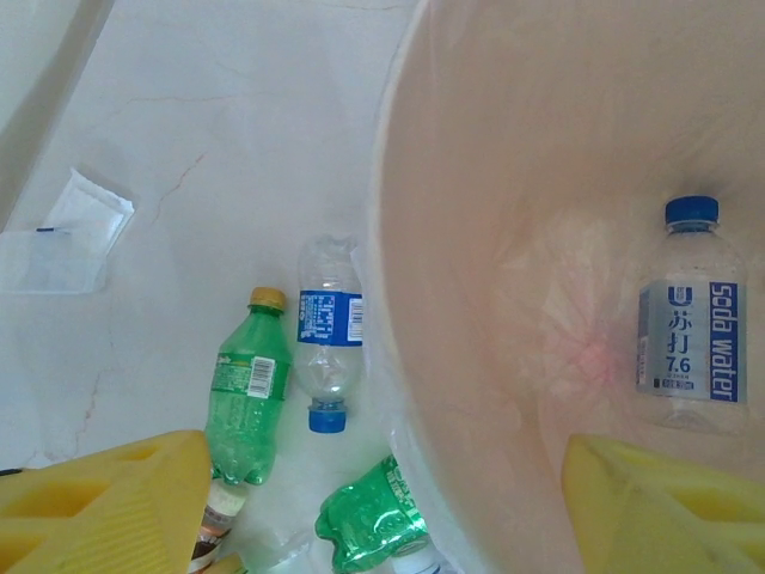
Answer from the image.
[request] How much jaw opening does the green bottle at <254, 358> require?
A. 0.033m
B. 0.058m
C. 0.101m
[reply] B.
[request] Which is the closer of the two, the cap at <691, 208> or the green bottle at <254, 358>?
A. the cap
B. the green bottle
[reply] A.
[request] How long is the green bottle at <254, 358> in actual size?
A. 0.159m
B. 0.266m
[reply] A.
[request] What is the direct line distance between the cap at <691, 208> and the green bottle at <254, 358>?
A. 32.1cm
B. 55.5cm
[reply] A.
